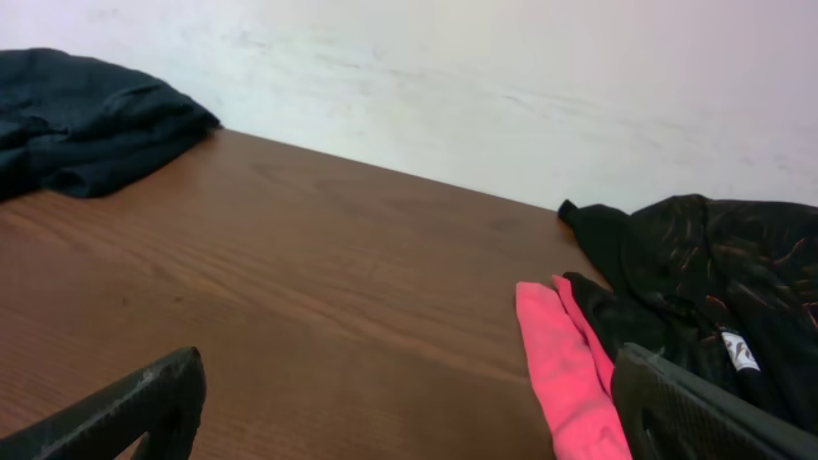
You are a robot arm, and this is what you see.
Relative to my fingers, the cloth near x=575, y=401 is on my right.
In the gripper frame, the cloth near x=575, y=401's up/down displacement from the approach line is 170 millimeters down.
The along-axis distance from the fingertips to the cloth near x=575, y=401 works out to 151 millimeters.
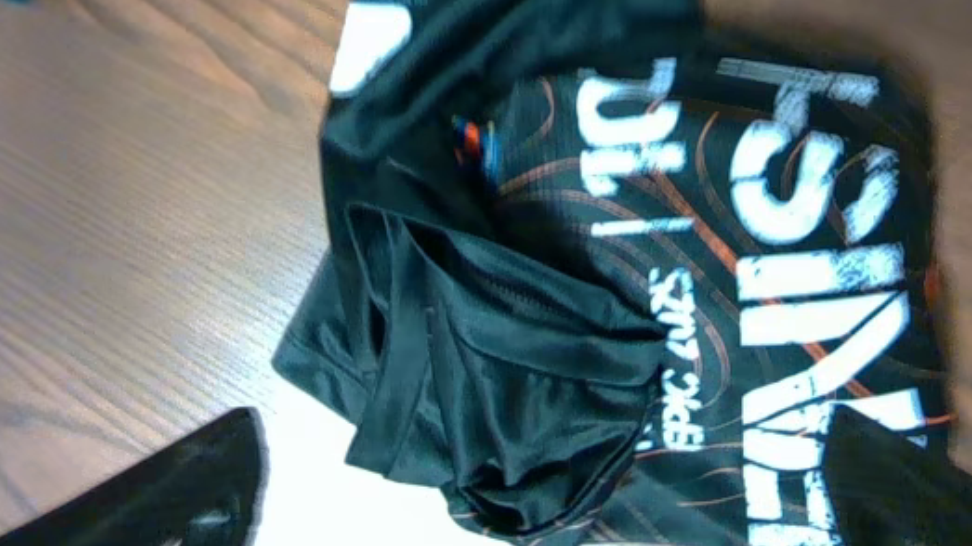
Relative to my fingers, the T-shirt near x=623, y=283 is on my right.
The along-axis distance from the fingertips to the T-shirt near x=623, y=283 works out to 91 millimeters.
